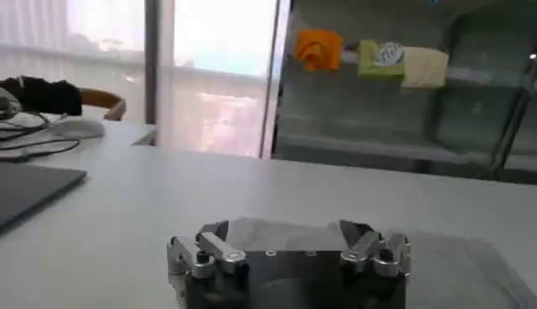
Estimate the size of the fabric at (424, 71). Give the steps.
Real size ≈ 15.7 cm
Edge pixels: (423, 88), (426, 48)
Apparent size = √((426 − 423)² + (88 − 48)²) = 40 px
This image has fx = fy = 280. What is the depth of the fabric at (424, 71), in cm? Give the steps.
Distance = focal length × real size / apparent size = 280 × 15.7 / 40 = 109.9 cm
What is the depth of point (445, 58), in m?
1.127
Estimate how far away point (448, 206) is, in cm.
49.2
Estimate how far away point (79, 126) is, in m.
0.604
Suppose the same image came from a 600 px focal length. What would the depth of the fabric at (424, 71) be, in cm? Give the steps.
Distance = focal length × real size / apparent size = 600 × 15.7 / 40 = 235.5 cm
